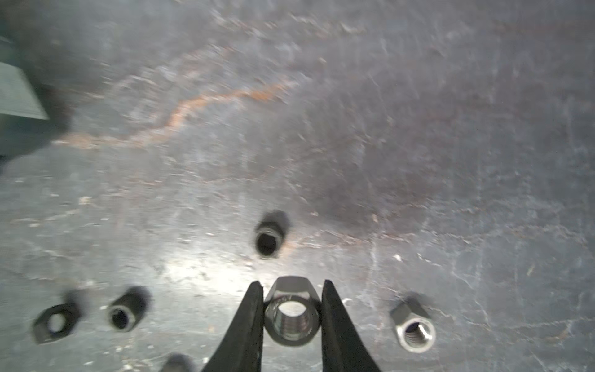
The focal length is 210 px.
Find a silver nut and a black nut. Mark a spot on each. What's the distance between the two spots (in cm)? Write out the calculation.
Silver nut: at (414, 327), depth: about 14.4 cm
Black nut: at (50, 332), depth: about 14.5 cm
Difference in the image plane: about 25.3 cm
Depth difference = 14.5 - 14.4 = 0.1 cm
Distance = sqrt(difference in the image plane^2 + depth difference^2) = sqrt(25.3^2 + 0.1^2) = 25.3 cm
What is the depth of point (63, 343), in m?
0.166
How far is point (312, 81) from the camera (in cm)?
13.7
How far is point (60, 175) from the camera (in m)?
0.154
